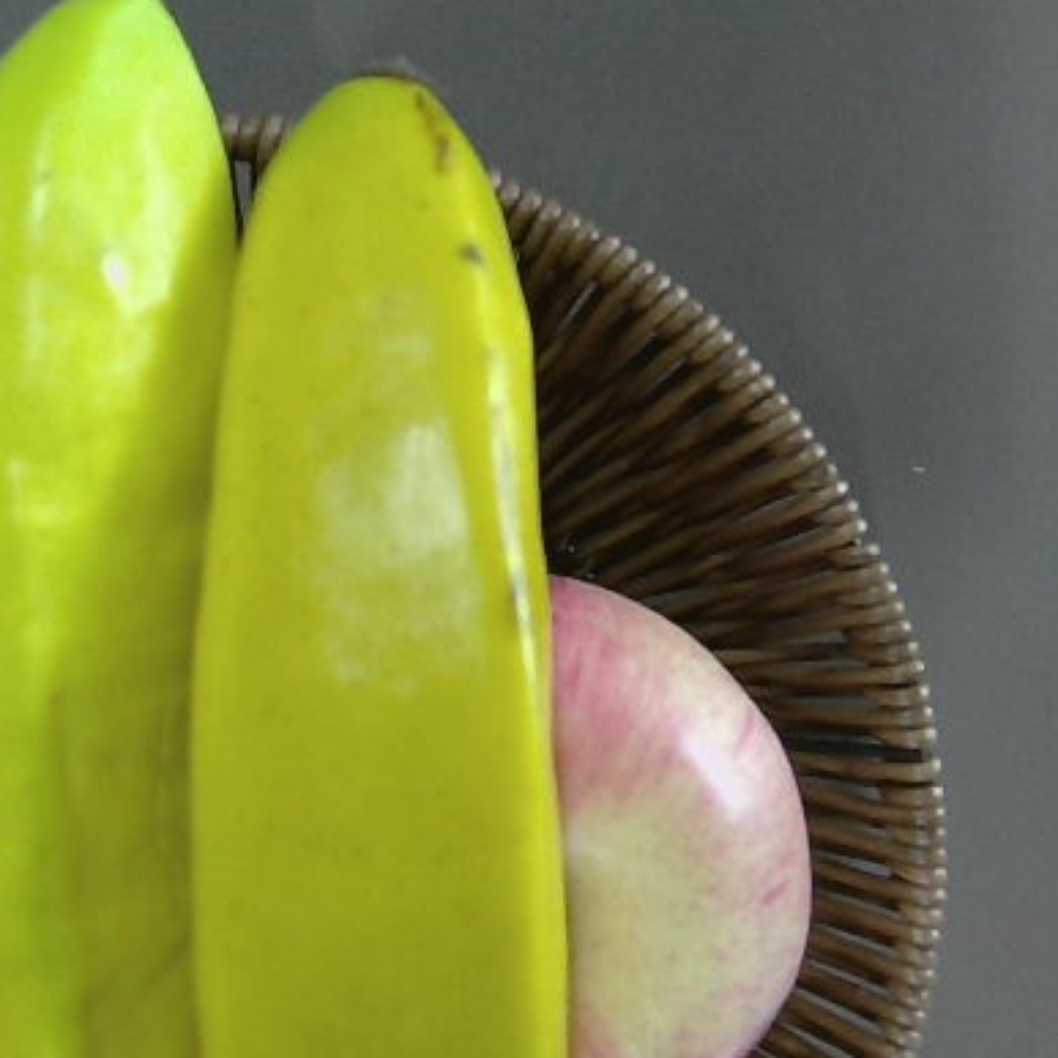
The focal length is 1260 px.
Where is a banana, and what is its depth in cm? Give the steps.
Pixel: (378, 895)
Edges: (198, 642), (548, 630)
Span in the image = √((548 − 198)² + (642 − 630)²) = 350 px
Physical span ≈ 3.6 cm
Depth = focal length × physical span ÷ span in the image = 1260 × 3.6 ÷ 350 = 13.0 cm
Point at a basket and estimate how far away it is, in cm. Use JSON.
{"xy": [695, 498], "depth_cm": 20.7}
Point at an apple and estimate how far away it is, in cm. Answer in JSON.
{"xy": [690, 887], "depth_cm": 15.9}
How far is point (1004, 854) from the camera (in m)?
0.24
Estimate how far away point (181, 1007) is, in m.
0.14
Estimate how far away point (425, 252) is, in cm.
13.4
